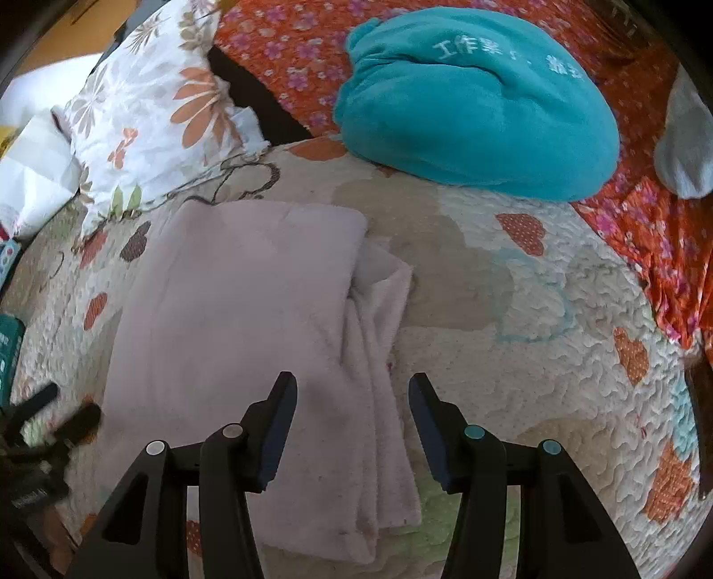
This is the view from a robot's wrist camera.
If you measured from the camera, how much farther would the spot at pixel (372, 466) be than the spot at pixel (357, 523) in cm? -> 2.2 centimetres
How far into the scene is the spot at pixel (317, 208), counting from the camera in cm? -> 24.0 centimetres
how far the spot at pixel (501, 149) from the spot at pixel (317, 208)
[cm] -> 19.0 centimetres
At what distance from the camera does the spot at pixel (501, 149) appear in cm? -> 20.2 centimetres
